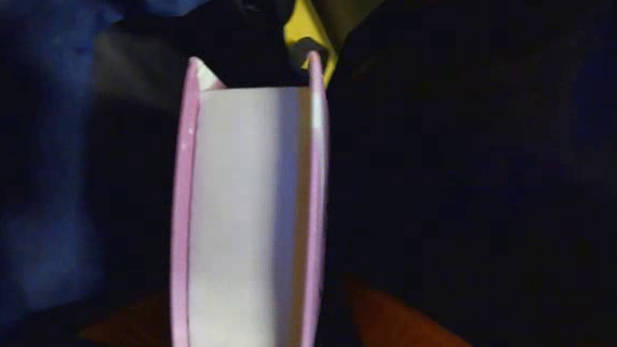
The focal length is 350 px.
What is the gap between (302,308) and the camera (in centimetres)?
7.1

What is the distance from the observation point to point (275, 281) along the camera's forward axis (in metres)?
0.071

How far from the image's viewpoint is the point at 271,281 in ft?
0.234

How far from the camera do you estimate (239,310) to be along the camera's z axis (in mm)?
71

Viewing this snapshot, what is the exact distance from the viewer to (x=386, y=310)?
0.103 metres
